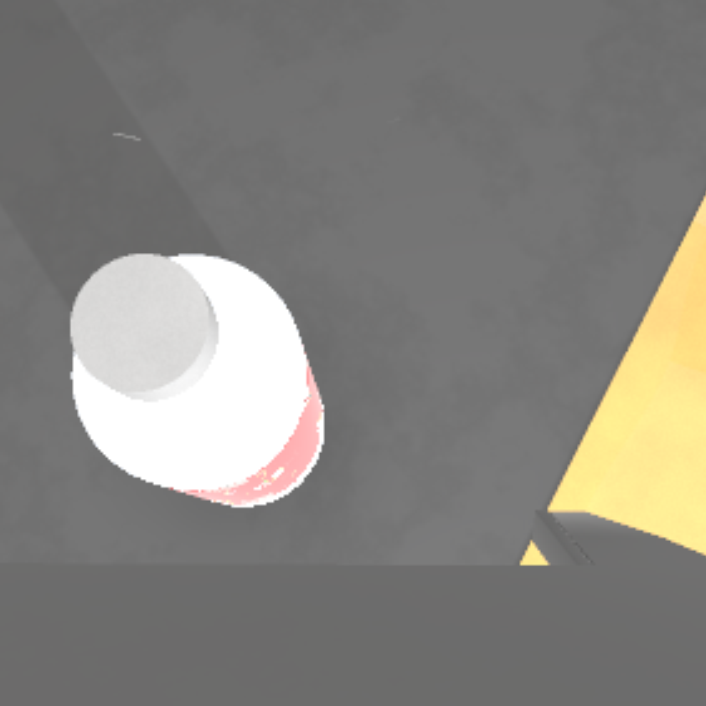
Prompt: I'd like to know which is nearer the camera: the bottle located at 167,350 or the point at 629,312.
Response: The nearer one is the bottle located at 167,350.

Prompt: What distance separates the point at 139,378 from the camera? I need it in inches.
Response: The camera is 7.2 inches from the point at 139,378.

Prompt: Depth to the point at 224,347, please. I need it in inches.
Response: Roughly 8.1 inches from the viewpoint.

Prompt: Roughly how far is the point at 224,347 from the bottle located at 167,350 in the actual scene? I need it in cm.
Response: They're about 2.3 centimetres apart.

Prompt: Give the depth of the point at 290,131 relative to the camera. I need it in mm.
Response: Roughly 371 millimetres.

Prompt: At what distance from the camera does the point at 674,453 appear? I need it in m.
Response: Depth: 0.342 metres.

